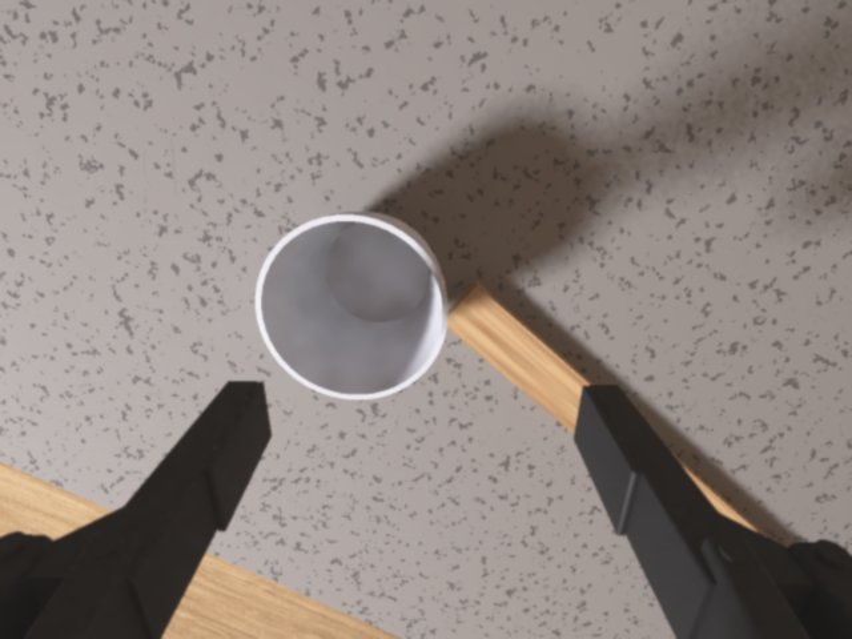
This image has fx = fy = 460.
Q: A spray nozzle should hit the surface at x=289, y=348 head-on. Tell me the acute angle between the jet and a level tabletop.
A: Around 2 degrees.
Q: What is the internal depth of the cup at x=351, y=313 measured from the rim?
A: Around 6 cm.
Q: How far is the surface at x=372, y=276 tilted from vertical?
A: Around 90 degrees.
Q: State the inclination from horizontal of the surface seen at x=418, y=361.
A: Around 86 degrees.
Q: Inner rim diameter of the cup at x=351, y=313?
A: Around 6 cm.
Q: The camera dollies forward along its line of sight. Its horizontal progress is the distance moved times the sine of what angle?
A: Around 19 degrees.
